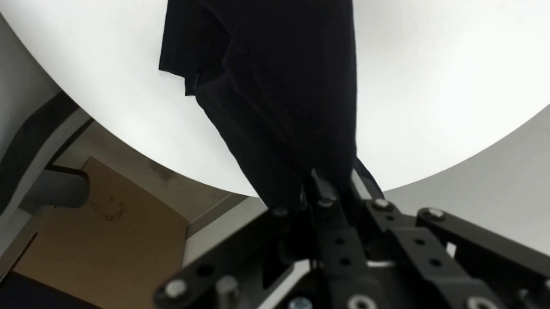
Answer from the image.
- viewer distance to pixel (139, 87): 17.4 inches
- sensor-to-pixel (528, 53) distance: 19.0 inches
- closer: pixel (144, 222) or pixel (435, 203): Pixel (435, 203)
- estimated depth of pixel (451, 183): 32.8 inches
